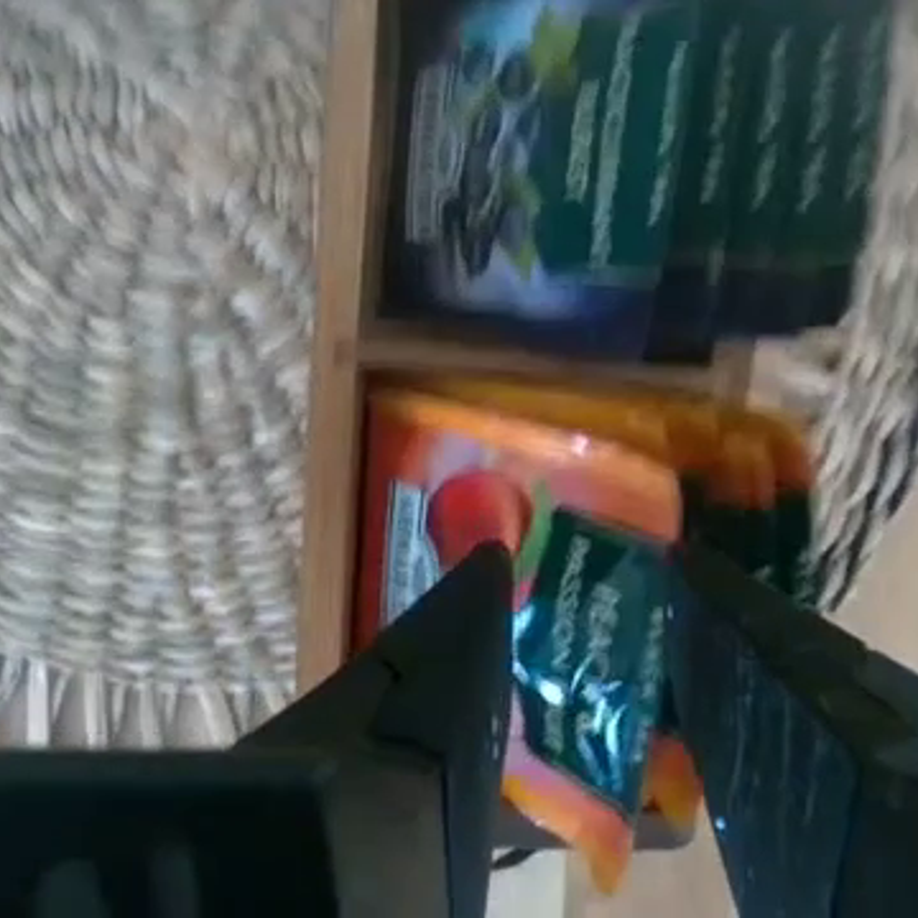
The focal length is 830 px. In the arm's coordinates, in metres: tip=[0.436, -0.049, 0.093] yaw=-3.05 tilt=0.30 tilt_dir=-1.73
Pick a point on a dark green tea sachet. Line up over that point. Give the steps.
Dark green tea sachet: pixel (582, 677)
Spot straight below the gripper: (564, 578)
Error right in the picture ≈ 0.003 m
Error up in the picture ≈ -0.015 m
Picture right, in the arm's axes = (cos(yaw), sin(yaw)) = (cos(-3.05), sin(-3.05)) = (-0.996, -0.091)
Picture up, in the arm's axes = (-sin(yaw), cos(yaw)) = (0.091, -0.996)
Move = error right * picture right + error up * picture up = 0.003 * (-0.996, -0.091) + (-0.015) * (0.091, -0.996) = (-0.004, 0.015) m
New position = tip + move = (0.436, -0.049) + (-0.004, 0.015) = (0.432, -0.034) m
Length of the move = sqrt((-0.004)^2 + 0.015^2) = 0.016 m
Lined up before moving (within 0.02 m)? 0.016 < 0.02, so yes
